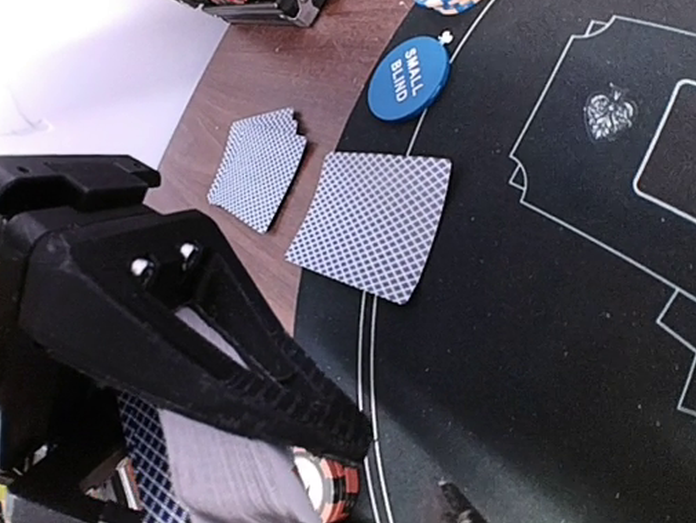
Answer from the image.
the point at (667, 491) further than 200 millimetres from cam
Format: JSON
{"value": false}
Which of these is closer to the viewer: the point at (459, 264) or the point at (596, 141)? Format: JSON
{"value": "point at (596, 141)"}
Find the distance between the point at (545, 385) and the camera. Use mm. Format: JSON
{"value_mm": 137}
From where the camera stands, is the point at (21, 392) or the point at (364, 290) closer? Format: JSON
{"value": "point at (21, 392)"}
